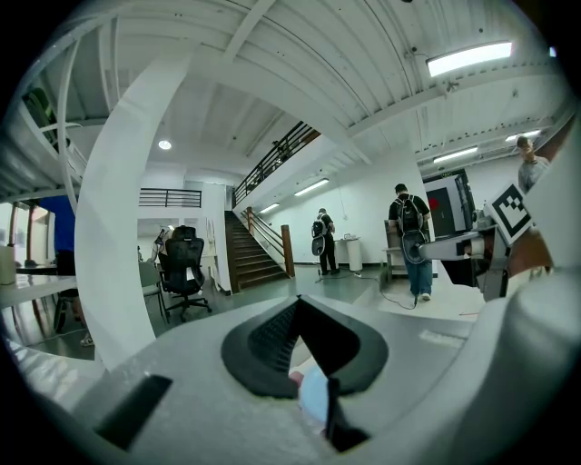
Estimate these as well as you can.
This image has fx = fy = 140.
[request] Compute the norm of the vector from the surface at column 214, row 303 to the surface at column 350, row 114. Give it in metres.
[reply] Estimated: 3.53 metres.
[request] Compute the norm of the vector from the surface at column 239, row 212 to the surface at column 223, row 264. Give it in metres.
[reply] Estimated: 3.62 metres.
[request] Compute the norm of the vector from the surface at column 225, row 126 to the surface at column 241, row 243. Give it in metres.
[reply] Estimated: 4.68 metres.
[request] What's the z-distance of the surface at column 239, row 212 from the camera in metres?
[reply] It's roughly 5.56 metres from the lens.
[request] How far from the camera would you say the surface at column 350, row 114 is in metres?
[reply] Roughly 1.60 metres.
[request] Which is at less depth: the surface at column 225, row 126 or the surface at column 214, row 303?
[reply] The surface at column 214, row 303, it seems.
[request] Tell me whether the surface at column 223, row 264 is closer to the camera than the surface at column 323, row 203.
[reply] Yep
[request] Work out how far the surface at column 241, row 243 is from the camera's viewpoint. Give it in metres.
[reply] 3.86 metres, roughly.
